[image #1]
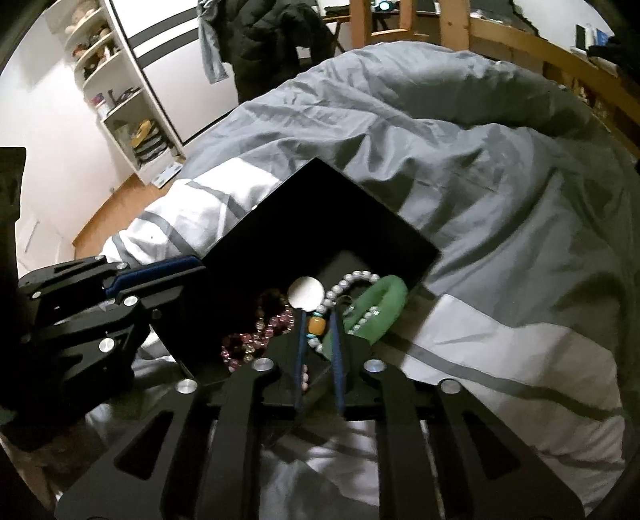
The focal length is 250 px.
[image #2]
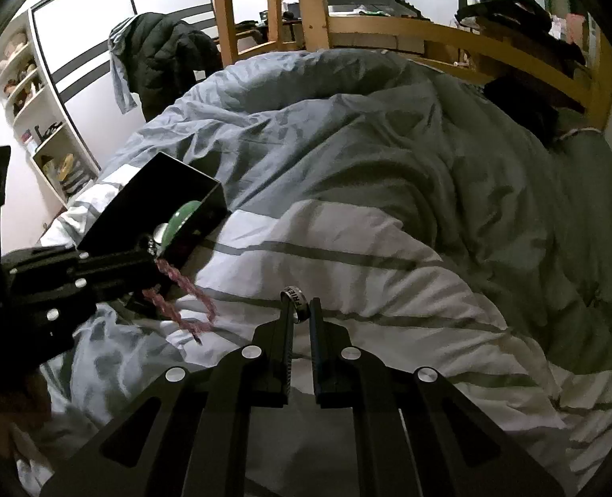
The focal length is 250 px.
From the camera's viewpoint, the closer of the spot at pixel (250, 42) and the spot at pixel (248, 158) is the spot at pixel (248, 158).
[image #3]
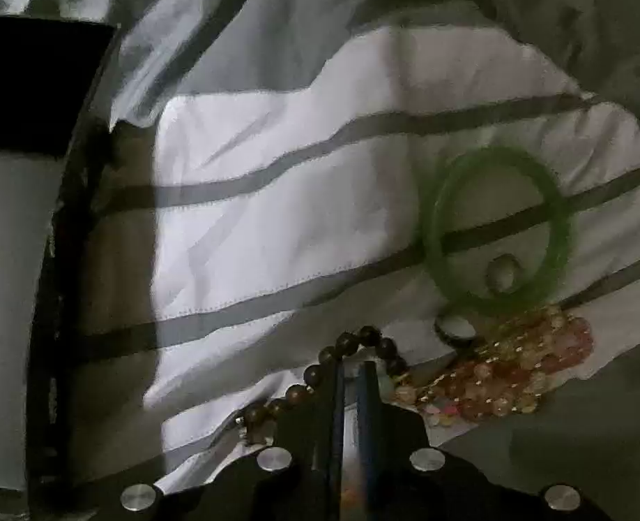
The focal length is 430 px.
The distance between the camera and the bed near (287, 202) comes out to 15.2 centimetres.
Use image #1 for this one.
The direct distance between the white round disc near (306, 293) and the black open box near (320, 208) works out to 7.3 centimetres.
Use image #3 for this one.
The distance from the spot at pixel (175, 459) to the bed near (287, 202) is 9.6 centimetres.
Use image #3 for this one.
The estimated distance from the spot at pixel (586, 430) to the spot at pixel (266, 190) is 14.8 centimetres.
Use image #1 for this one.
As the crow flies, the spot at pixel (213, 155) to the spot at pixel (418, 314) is 26.5 centimetres.
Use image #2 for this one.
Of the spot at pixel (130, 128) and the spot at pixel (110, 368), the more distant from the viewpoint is the spot at pixel (130, 128).
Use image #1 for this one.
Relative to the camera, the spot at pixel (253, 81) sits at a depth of 100.9 centimetres.
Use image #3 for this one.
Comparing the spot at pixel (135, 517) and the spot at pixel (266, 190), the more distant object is the spot at pixel (266, 190).
